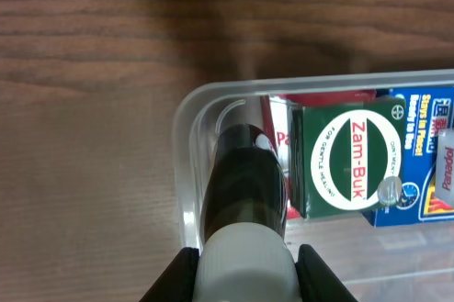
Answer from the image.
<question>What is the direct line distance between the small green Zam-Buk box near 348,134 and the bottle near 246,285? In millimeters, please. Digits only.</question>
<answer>113</answer>
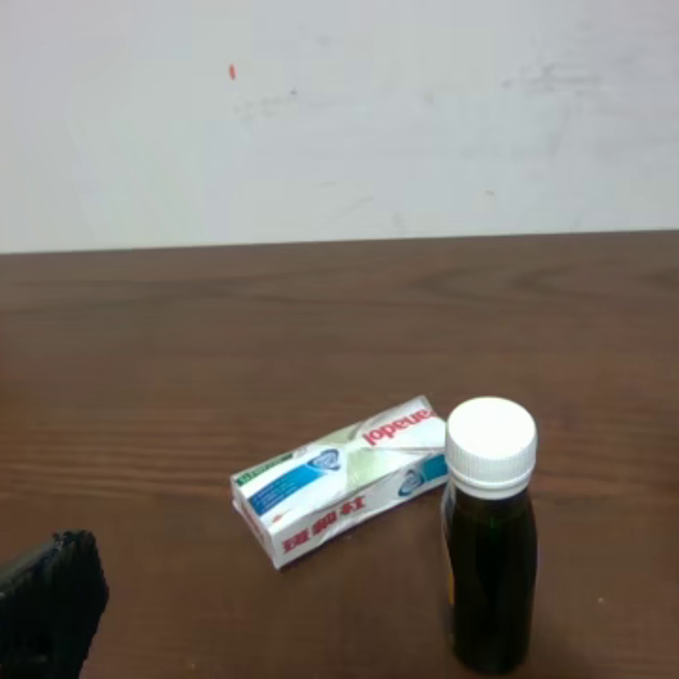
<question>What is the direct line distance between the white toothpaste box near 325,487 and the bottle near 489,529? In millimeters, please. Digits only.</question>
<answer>109</answer>
